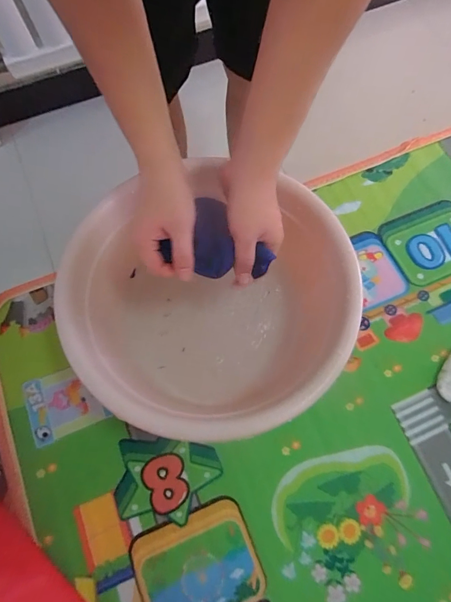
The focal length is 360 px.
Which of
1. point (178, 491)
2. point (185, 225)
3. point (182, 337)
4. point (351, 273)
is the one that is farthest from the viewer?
point (182, 337)

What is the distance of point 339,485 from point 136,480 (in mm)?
271

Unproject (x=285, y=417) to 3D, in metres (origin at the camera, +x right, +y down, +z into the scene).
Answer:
(0.062, 0.121, 0.371)

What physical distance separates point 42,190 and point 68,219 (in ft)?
0.39

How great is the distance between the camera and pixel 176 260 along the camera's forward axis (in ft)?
1.26

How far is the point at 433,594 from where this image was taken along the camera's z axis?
445 mm

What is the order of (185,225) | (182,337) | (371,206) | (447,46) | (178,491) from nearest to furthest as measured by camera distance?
(185,225)
(178,491)
(182,337)
(371,206)
(447,46)

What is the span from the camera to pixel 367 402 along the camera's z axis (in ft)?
1.68

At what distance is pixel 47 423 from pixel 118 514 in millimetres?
155

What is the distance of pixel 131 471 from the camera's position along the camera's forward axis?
1.570ft

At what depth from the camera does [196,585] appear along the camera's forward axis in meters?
0.44

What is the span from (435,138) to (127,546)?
82.2 centimetres

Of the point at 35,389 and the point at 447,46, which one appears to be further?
the point at 447,46

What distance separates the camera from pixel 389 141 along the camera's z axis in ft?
6.31

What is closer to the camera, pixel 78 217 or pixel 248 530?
pixel 248 530

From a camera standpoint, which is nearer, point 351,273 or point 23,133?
point 351,273

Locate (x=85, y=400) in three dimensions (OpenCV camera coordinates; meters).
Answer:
(-0.201, 0.142, 0.509)

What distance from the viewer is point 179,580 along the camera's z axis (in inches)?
17.38

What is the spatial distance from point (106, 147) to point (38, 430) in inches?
43.22

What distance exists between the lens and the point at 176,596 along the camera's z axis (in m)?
0.44

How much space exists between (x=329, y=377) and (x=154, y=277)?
312 millimetres

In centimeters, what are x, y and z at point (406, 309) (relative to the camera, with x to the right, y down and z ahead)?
(28.3, 1.3, 55.7)

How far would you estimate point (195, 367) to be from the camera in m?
0.52
